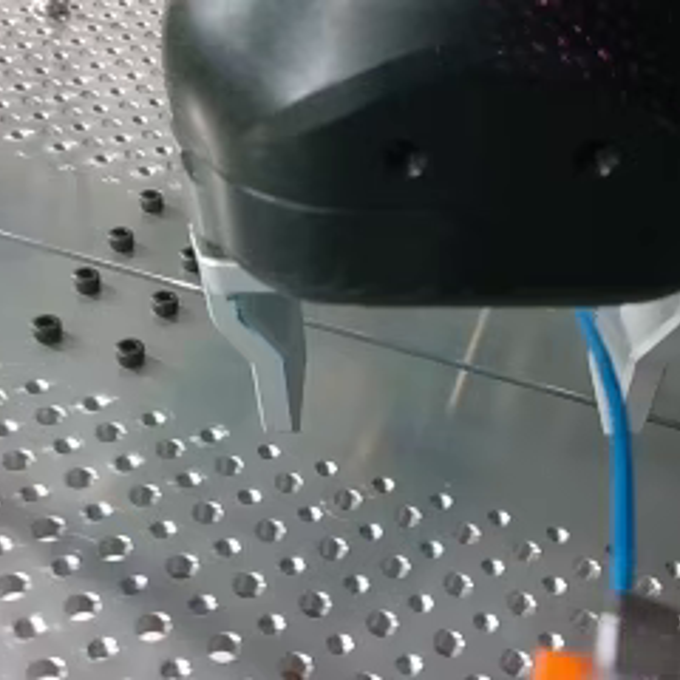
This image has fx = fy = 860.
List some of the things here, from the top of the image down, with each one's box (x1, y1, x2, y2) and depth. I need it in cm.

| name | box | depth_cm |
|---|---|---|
| black screw | [139, 190, 164, 215] | 36.7 |
| black screw | [108, 227, 136, 255] | 34.5 |
| black screw | [74, 266, 102, 295] | 32.3 |
| black screw | [153, 289, 178, 320] | 32.3 |
| black screw | [31, 314, 62, 346] | 30.1 |
| black screw | [116, 337, 147, 368] | 30.0 |

